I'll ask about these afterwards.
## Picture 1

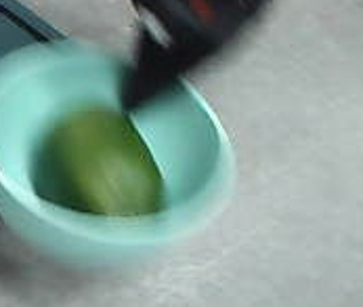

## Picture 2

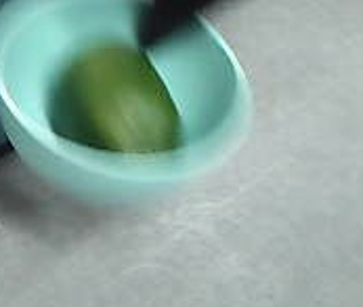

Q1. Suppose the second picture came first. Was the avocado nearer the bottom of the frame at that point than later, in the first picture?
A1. no

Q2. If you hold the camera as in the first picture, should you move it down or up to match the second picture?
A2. down

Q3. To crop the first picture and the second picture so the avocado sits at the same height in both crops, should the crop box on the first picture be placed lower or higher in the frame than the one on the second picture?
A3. lower

